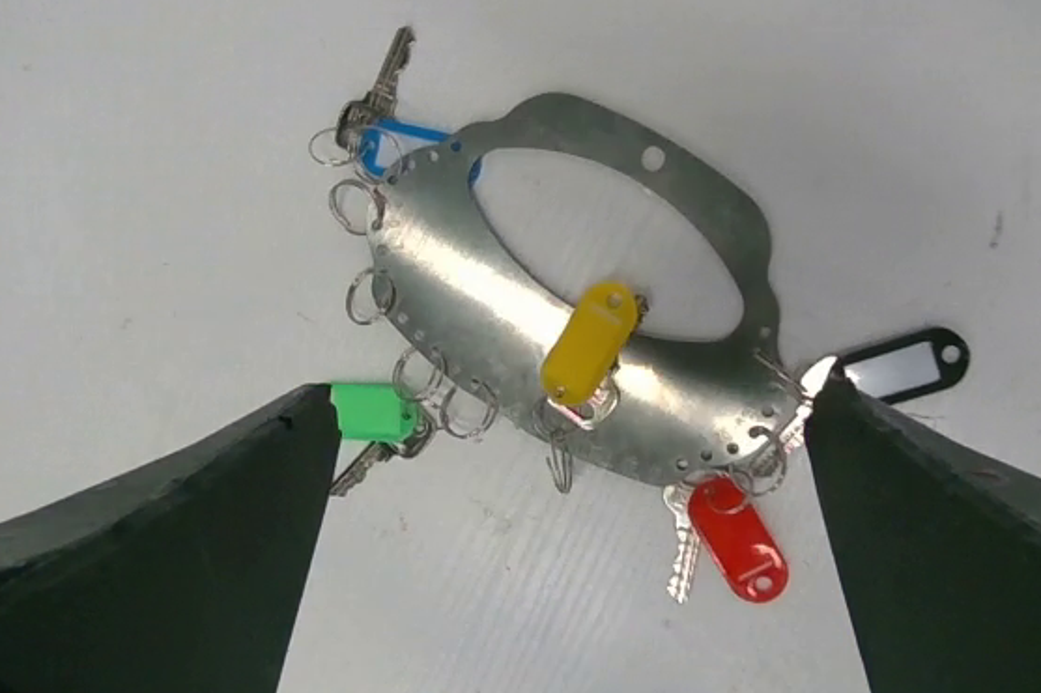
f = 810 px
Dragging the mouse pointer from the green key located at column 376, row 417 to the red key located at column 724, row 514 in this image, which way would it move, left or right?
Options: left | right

right

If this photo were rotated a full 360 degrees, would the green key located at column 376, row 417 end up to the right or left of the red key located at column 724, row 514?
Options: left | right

left

